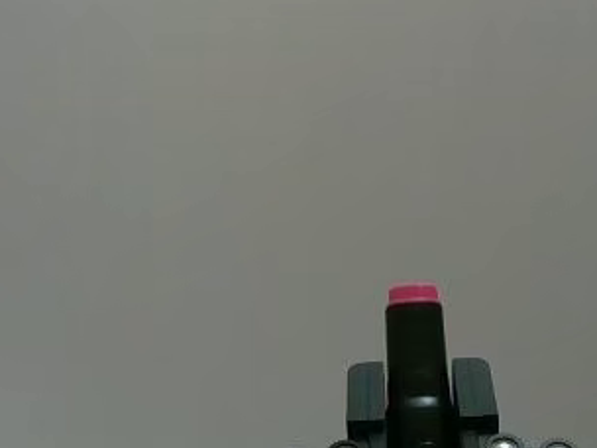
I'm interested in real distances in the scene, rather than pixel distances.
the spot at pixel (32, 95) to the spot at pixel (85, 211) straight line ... 7.7 centimeters
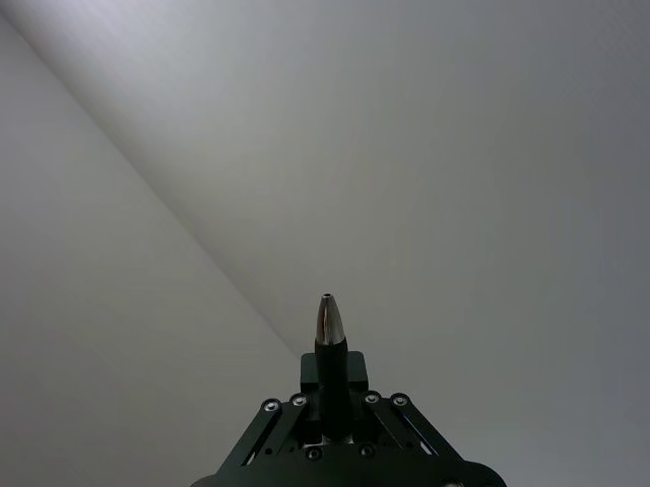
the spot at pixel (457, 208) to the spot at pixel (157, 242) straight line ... 65.6 centimeters
